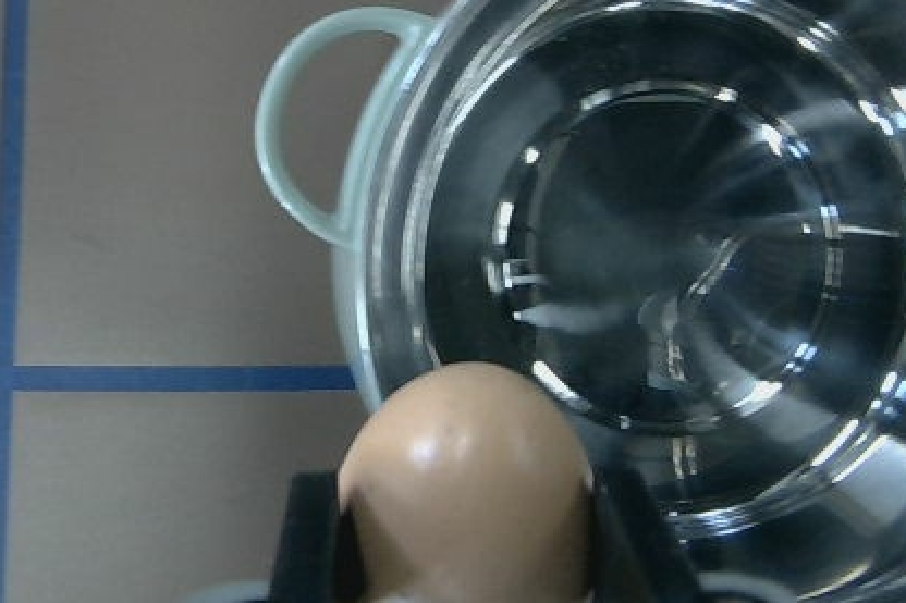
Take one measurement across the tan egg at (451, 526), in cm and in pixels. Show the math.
Actual size ≈ 3.5 cm
Edges: (356, 526), (589, 526)
Apparent size = 589 - 356 = 233 px
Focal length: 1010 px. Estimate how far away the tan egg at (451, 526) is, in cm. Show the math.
Depth = focal length × actual size / apparent size = 1010 × 3.5 / 233 = 15.2 cm
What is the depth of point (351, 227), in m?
0.29
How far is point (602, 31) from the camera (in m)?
0.37
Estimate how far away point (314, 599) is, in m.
0.12
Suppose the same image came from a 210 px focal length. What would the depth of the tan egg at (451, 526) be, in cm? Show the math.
Depth = focal length × actual size / apparent size = 210 × 3.5 / 233 = 3.2 cm
